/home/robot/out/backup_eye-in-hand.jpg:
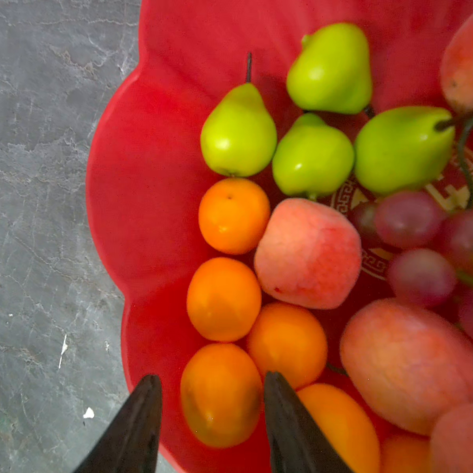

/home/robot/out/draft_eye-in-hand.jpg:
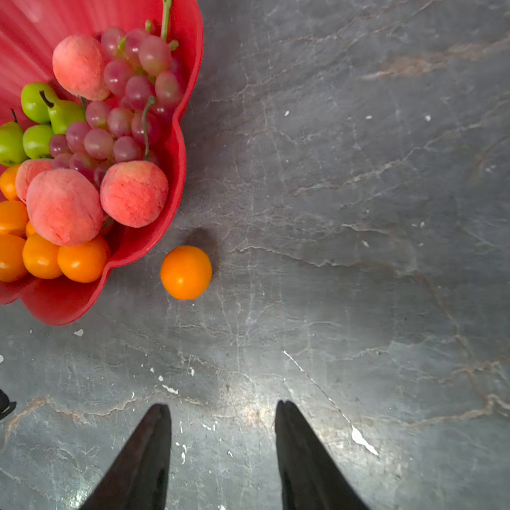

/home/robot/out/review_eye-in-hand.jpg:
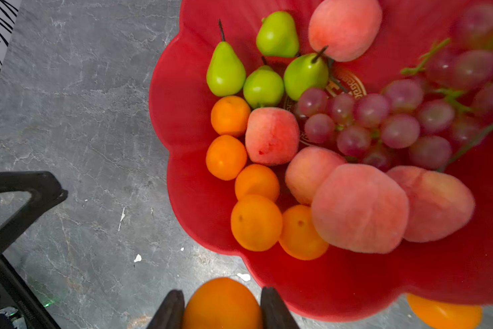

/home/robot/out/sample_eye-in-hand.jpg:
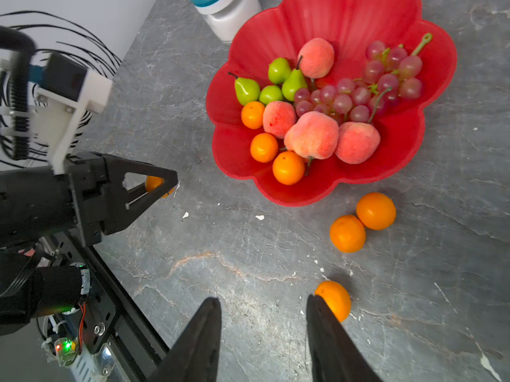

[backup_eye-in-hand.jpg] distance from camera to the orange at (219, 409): 0.09 m
